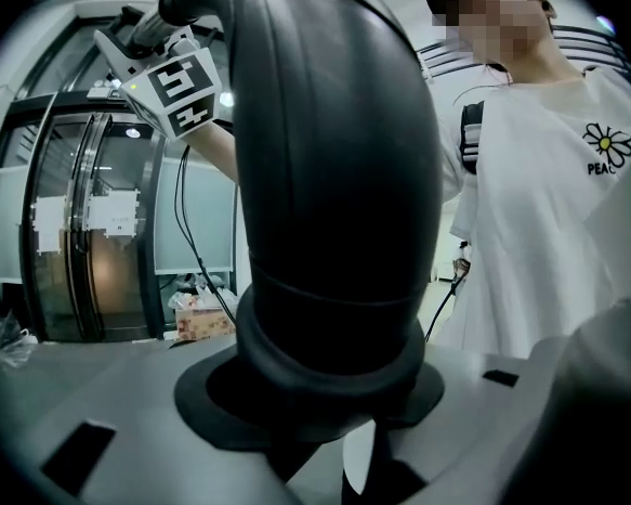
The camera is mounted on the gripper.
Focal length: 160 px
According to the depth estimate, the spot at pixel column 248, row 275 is 1.89 m from the camera.
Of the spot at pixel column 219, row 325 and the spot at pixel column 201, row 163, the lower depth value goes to the spot at pixel column 219, row 325.
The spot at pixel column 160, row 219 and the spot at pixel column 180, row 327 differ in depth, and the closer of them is the spot at pixel column 180, row 327.
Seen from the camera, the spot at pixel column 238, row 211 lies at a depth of 1.85 m.
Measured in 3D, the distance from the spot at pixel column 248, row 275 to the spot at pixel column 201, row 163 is 1.50 m.
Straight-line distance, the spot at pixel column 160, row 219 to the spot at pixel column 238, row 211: 0.88 m.
